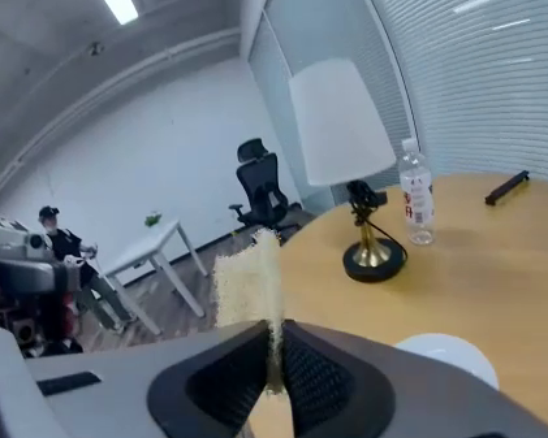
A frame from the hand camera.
farthest of the sponge at pixel [246, 282] and the surface at [354, 320]: surface at [354, 320]
farthest of the surface at [332, 351] and the surface at [152, 333]: surface at [152, 333]
farthest of the surface at [263, 57] and the surface at [194, 243]: surface at [194, 243]
farthest of the surface at [112, 148] and the surface at [395, 268]: surface at [112, 148]
estimated 3D distance, the sponge at pixel [246, 282] to the surface at [332, 351] (centimetres): 6.7
the surface at [194, 243] ↔ the surface at [152, 333] distance (centimetres): 189.5
Euclidean distance the surface at [263, 57] to the surface at [354, 320] (centimetres): 286.4
